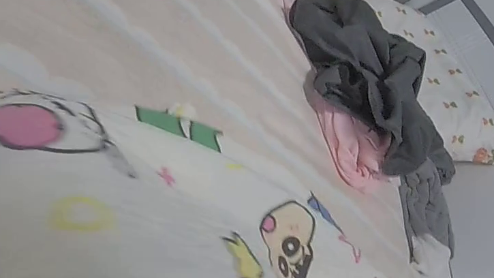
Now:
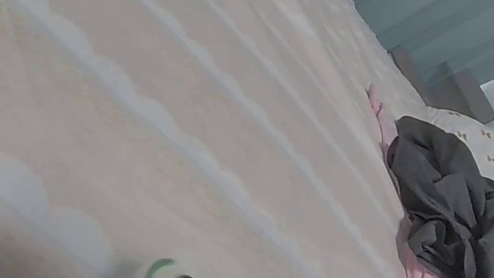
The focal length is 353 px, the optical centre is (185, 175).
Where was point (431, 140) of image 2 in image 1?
[336, 5]
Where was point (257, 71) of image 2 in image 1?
out of view
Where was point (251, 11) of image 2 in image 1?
out of view
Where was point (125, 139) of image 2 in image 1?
out of view
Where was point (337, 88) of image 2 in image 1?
out of view
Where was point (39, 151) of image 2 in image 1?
out of view
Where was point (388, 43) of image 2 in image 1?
out of view
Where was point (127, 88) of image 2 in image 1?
out of view
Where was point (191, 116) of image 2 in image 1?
out of view
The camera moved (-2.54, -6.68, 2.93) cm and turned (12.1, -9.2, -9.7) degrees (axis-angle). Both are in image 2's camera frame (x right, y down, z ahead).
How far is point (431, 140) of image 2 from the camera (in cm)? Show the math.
Match in image 1: (336, 5)
Lens distortion: too large to triangulate
Depth by eye ≈ 52.4 cm
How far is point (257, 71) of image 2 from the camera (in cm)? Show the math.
Match in image 1: out of view, so can't triangulate
Depth by eye ≈ 27.3 cm
